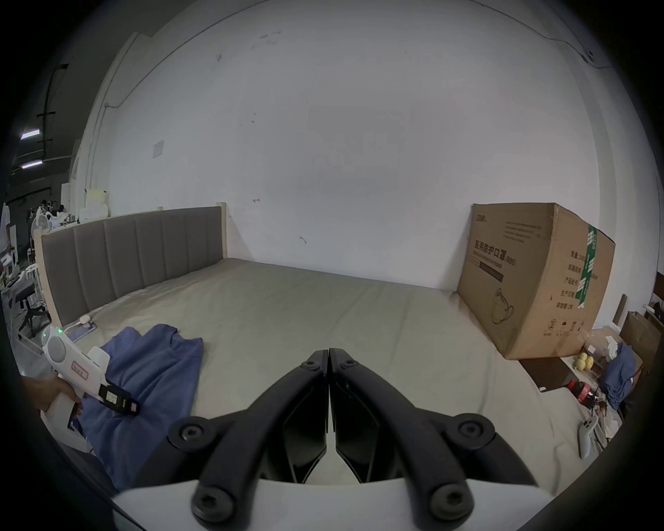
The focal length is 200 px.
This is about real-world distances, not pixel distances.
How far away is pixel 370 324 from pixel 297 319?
0.797 ft

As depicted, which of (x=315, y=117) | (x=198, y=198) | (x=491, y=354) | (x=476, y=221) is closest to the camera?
(x=491, y=354)

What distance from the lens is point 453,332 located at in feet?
1.939

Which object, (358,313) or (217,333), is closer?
(217,333)

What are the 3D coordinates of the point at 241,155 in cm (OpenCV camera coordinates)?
(-60.2, -73.4, 107.8)

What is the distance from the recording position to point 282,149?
39.98 inches

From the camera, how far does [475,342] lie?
0.523 m

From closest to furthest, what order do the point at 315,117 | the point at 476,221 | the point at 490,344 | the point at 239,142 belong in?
the point at 490,344 → the point at 476,221 → the point at 315,117 → the point at 239,142

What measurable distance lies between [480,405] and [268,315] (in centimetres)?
66.8

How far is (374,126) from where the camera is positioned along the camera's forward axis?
0.867m

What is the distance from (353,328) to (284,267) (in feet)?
2.195

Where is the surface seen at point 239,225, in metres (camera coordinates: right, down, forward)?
(-0.623, -0.272, 1.211)

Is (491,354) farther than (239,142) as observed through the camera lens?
No

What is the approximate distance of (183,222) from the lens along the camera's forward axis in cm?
86.3

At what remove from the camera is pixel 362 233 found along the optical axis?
1043 millimetres

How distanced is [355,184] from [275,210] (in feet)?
1.632

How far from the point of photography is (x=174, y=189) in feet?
4.172

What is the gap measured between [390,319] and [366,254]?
475 millimetres

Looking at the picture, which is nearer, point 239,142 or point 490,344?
point 490,344

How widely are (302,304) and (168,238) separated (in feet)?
2.570

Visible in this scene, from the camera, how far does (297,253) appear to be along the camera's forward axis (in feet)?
3.815

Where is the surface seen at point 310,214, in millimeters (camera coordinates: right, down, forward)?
(-124, -290, 1085)

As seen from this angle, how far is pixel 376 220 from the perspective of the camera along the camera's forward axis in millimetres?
1007
